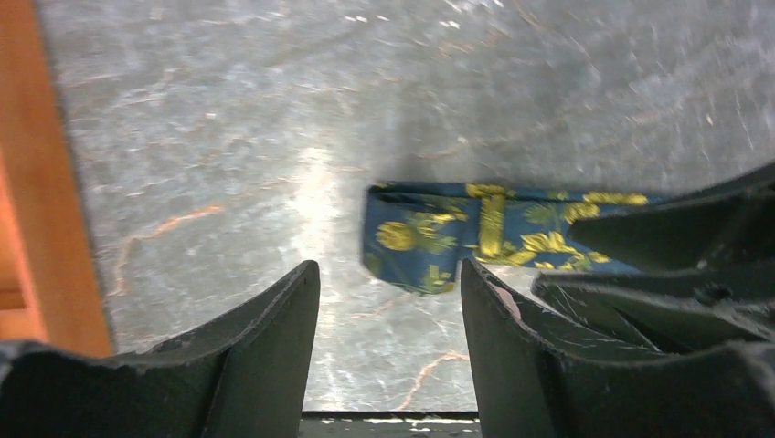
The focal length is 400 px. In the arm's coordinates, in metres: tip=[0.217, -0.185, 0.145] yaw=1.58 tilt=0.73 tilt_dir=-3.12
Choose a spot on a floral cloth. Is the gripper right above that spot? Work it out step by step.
Floral cloth: at (437, 223)
Going straight down, the gripper lands at: (391, 230)
Gap right in the image ~ 0.026 m
Gap up in the image ~ 0.006 m
Image right, in the arm's axes = (cos(yaw), sin(yaw)) = (cos(1.58), sin(1.58)) = (-0.009, 1.000)
Image up, in the arm's axes = (-sin(yaw), cos(yaw)) = (-1.000, -0.009)
Move = gap right * image right + gap up * image up = 0.026 * (-0.009, 1.000) + 0.006 * (-1.000, -0.009) = (-0.006, 0.026) m
Goal = tip + move = (0.217, -0.185) + (-0.006, 0.026) = (0.211, -0.159) m
Length of the move = sqrt((-0.006)**2 + 0.026**2) = 0.027 m
Lined up (within 0.02 m)? 0.027 >= 0.02, so no
